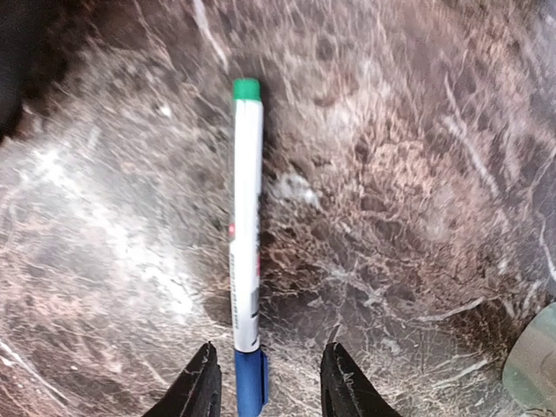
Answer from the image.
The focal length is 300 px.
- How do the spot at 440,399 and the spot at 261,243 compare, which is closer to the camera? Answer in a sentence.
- The spot at 261,243 is closer to the camera.
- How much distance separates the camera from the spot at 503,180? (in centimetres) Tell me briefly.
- 11.1 cm from the camera.
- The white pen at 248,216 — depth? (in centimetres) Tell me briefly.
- About 9.5 cm.
